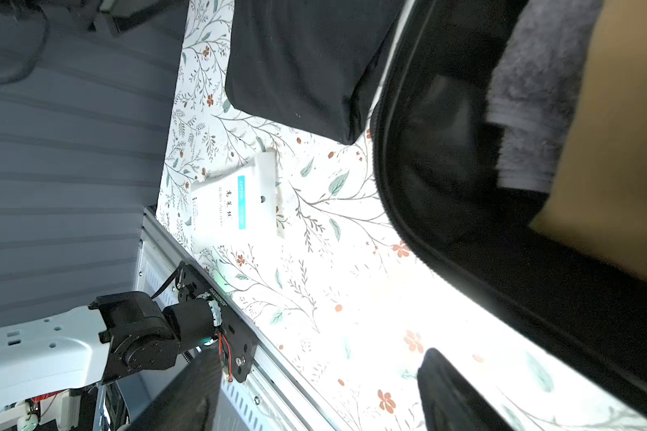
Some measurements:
<question>How far does the TCP still need to travel forward to reach the level of the white packet @ (235, 200) (m)?</question>
<answer>0.248 m along the approach axis.</answer>
<question>gap between jaw tips and the tan garment @ (634, 207) (m)?</question>
<answer>0.131 m in a straight line.</answer>
<question>Is the grey towel @ (536, 76) at a distance of less than 0.2 m from the tips of the gripper fingers?</question>
<answer>yes</answer>
<question>Relative to where the hand is now, is the white packet @ (235, 200) left or right?</question>
<answer>From what I can see, left.</answer>
